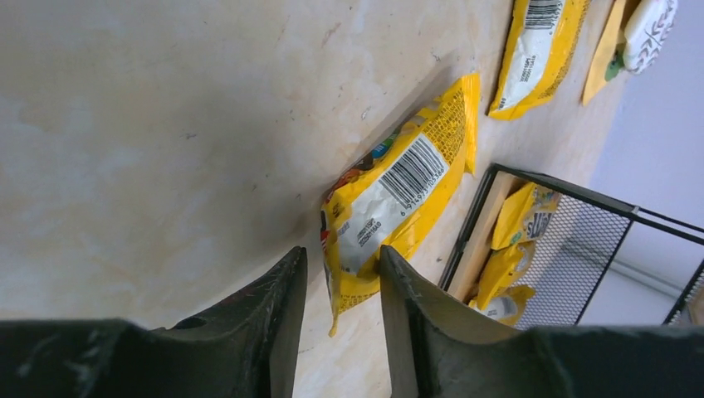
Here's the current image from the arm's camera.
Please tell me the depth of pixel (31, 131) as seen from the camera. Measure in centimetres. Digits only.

7.9

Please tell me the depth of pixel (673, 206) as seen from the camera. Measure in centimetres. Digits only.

63.1

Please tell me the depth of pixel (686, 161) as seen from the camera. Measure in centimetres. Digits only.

57.7

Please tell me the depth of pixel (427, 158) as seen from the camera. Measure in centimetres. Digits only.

16.0

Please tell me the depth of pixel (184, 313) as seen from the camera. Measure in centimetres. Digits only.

13.0

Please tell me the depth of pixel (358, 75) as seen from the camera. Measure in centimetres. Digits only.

14.3

